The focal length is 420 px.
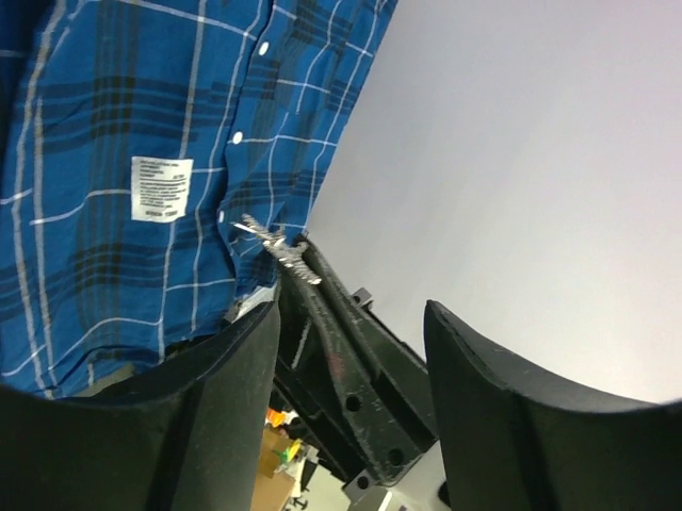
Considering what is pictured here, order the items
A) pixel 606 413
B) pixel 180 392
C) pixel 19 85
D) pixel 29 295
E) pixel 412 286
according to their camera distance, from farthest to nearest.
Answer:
pixel 412 286 > pixel 29 295 > pixel 19 85 > pixel 180 392 > pixel 606 413

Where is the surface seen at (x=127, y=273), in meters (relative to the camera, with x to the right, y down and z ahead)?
(-0.176, 0.014, 0.333)

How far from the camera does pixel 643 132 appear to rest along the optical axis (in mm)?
553

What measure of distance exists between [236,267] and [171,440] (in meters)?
0.404

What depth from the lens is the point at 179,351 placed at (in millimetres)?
485

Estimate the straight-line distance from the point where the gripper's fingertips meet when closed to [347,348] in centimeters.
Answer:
5.2

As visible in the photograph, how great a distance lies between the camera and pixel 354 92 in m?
0.570

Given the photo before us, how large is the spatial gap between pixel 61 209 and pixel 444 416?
0.855 ft

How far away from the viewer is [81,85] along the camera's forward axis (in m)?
0.231

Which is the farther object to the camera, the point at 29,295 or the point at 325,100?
the point at 325,100

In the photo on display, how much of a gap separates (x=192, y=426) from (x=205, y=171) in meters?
0.356

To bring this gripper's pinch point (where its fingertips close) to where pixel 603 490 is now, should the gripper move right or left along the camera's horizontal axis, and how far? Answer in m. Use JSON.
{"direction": "right", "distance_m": 0.029}

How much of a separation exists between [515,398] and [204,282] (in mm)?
413

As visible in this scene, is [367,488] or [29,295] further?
[29,295]

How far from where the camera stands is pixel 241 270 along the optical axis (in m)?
0.575

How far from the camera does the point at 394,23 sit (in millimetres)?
613

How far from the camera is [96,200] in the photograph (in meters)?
0.292

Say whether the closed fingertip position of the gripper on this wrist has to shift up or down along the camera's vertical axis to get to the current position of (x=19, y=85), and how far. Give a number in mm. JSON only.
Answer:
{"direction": "up", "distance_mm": 98}

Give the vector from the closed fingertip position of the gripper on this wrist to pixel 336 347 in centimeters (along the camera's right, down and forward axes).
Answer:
(-0.6, 2.3, 4.4)

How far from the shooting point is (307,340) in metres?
0.214

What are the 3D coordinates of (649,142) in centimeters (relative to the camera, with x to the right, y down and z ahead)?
(40.9, -15.4, 55.5)

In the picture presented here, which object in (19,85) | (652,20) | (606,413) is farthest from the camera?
(652,20)

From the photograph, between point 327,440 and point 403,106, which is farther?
point 403,106

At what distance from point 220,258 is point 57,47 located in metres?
0.267

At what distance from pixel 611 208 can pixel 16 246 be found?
2.246 feet

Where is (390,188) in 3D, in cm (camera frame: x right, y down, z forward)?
(7.5, -11.4, 70.9)

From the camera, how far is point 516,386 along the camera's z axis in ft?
0.237
